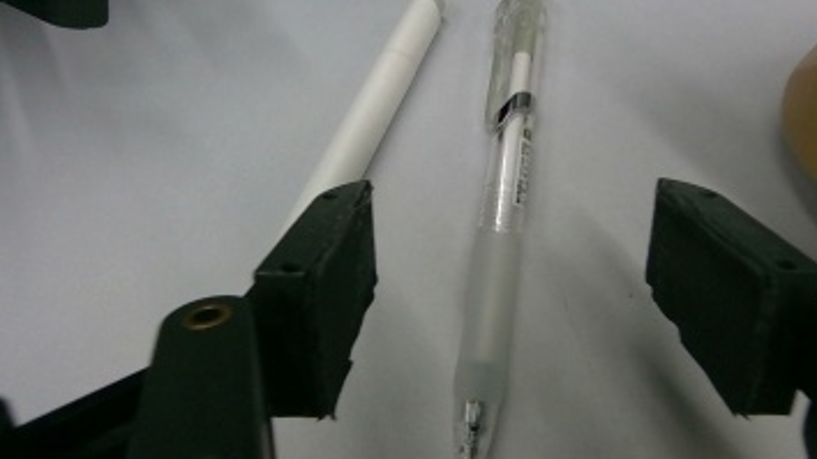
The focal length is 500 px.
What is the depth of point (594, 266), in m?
0.126
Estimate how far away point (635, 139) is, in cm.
14.1
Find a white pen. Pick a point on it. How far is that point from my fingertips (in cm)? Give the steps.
Where the fingertips would meet: at (509, 211), depth ≈ 11.2 cm
White pen: at (492, 282), depth ≈ 12.5 cm
Forward = object depth - fingertip depth = 12.5 - 11.2 = 1.3 cm
Right of the fingertips ≈ -0.3 cm
Down from the fingertips ≈ 1.9 cm
Total distance = sqrt(forward^2 + right^2 + down^2) = sqrt(1.3^2 + (-0.3)^2 + 1.9^2) = 2.3 cm
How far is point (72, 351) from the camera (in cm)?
13.4
